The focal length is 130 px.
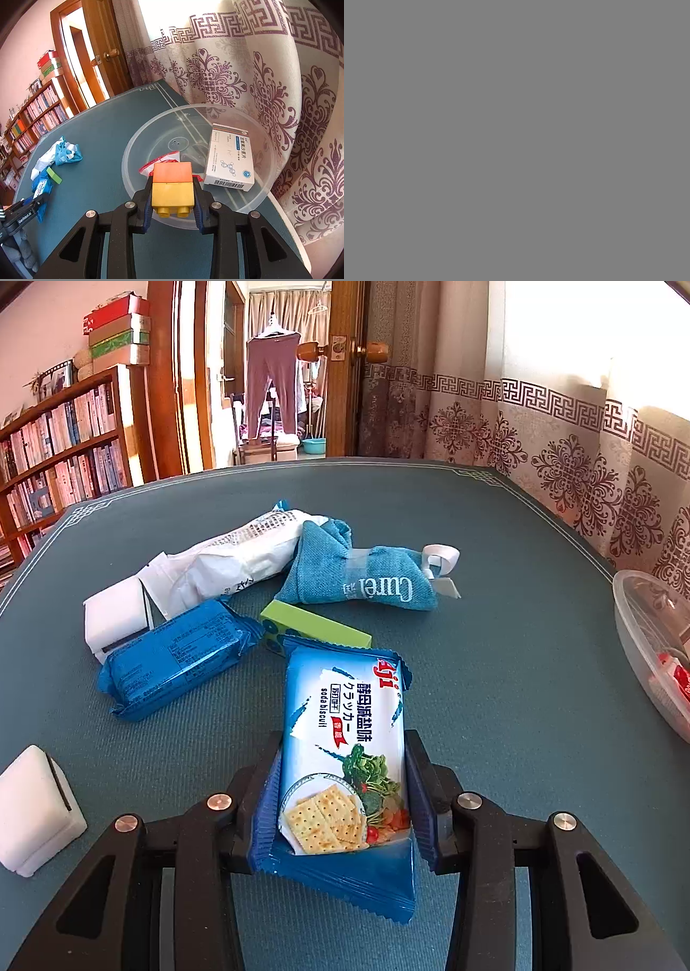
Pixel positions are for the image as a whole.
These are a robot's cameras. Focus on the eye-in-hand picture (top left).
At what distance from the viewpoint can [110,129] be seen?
33.1cm

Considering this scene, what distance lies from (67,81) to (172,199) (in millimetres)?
1690

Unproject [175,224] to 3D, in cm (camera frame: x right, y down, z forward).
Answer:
(0.2, 7.5, 11.1)

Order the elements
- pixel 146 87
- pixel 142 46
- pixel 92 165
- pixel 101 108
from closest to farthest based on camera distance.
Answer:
1. pixel 92 165
2. pixel 101 108
3. pixel 146 87
4. pixel 142 46

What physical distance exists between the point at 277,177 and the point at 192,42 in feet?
1.253

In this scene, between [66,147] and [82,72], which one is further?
[82,72]

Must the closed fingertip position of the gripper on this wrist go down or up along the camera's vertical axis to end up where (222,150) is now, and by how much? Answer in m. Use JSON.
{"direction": "up", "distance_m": 0.030}

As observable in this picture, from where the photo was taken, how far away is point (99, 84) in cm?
207.9

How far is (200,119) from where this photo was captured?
0.268m

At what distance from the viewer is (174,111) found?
0.849 feet

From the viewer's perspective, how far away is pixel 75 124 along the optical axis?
17.11 inches

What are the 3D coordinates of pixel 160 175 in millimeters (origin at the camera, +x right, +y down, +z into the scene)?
(-10, 23, 103)

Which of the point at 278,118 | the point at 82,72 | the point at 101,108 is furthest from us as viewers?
the point at 82,72

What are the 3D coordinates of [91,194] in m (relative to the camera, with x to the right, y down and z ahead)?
(-0.143, 0.087, 0.188)

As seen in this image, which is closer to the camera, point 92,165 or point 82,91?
point 92,165

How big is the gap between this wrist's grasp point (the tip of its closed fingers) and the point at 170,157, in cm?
5.7

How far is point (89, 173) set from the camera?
0.225 meters

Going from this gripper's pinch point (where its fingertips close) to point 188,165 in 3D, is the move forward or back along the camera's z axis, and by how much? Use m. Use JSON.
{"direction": "back", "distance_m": 0.023}

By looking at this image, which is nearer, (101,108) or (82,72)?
(101,108)

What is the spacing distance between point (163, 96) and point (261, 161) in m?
0.342

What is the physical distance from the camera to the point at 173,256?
109mm

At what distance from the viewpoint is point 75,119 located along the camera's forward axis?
0.466 metres

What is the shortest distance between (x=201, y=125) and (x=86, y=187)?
25.6 centimetres

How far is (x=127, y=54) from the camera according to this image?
29.14 inches

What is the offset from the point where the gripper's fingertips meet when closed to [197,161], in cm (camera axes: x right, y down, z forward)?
(3.7, -1.2, 6.9)

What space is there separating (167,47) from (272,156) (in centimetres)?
32.8

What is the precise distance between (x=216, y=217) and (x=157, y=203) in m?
0.042
